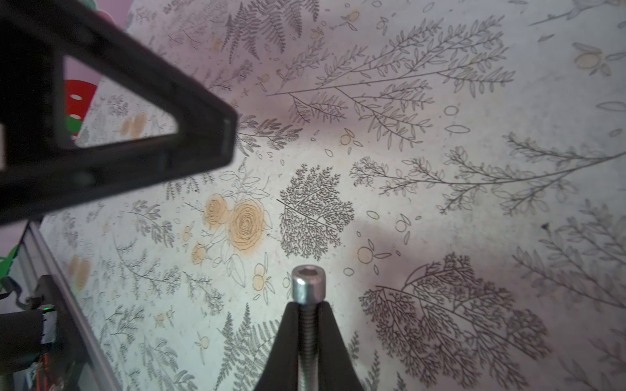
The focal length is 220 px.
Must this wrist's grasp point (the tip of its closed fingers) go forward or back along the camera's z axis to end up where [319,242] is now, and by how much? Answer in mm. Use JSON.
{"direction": "forward", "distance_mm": 50}

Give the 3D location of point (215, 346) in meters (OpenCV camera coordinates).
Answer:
(-0.072, 0.111, 0.166)

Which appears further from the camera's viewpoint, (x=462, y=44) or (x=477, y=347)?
(x=462, y=44)

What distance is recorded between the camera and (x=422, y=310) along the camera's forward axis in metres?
0.110

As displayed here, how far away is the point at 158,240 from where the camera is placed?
0.753 ft

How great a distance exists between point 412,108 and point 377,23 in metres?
0.073

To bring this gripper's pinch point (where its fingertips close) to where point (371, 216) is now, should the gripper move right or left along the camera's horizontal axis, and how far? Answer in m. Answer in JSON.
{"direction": "right", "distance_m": 0.038}

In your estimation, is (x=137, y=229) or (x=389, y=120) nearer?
(x=389, y=120)

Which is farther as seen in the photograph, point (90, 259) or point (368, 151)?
point (90, 259)

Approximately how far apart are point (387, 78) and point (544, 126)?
84mm

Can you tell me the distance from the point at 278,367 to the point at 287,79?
18.9 cm

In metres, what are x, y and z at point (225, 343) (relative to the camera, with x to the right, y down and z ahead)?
(-0.063, 0.106, 0.162)

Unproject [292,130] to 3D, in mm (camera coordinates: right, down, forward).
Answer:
(-14, -45, 176)

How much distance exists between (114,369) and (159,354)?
0.245 ft

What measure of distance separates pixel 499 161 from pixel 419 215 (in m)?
0.045

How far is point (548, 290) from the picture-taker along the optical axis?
0.091 metres

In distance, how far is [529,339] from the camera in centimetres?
9.1

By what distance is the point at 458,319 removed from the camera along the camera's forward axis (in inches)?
4.05

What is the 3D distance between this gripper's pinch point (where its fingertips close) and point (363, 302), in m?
0.044

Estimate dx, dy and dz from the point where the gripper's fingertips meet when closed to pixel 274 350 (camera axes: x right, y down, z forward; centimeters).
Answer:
(-1.0, -0.5, -2.8)

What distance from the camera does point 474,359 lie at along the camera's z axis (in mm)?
97

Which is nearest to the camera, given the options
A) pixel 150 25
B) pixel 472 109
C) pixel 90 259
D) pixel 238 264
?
pixel 472 109

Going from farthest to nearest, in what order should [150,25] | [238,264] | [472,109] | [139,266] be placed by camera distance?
[150,25] → [139,266] → [238,264] → [472,109]

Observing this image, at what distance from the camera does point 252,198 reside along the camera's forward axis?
0.181 m

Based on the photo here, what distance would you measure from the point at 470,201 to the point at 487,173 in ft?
0.051

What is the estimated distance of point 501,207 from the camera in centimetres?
10.4

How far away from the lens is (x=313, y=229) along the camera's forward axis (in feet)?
0.487
